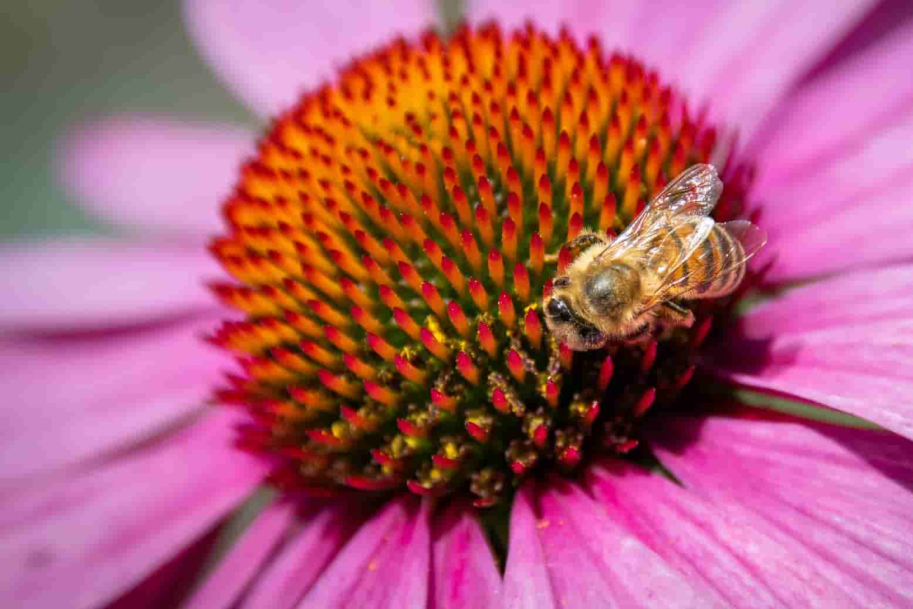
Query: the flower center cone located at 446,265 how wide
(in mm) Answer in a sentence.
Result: Width-wise, the flower center cone located at 446,265 comes in at 30 mm.
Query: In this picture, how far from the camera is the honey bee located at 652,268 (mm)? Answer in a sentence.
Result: Looking through the camera, the honey bee located at 652,268 is about 79 mm away.
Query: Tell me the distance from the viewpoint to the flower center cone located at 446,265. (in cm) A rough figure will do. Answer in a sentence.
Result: Seen from the camera, the flower center cone located at 446,265 lies at a depth of 8 cm.
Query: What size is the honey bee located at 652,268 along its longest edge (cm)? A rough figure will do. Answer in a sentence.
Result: The object referred to as the honey bee located at 652,268 is roughly 1 cm long.
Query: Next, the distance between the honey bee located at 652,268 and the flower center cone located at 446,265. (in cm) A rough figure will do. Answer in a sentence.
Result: The direct distance between the honey bee located at 652,268 and the flower center cone located at 446,265 works out to 1 cm.
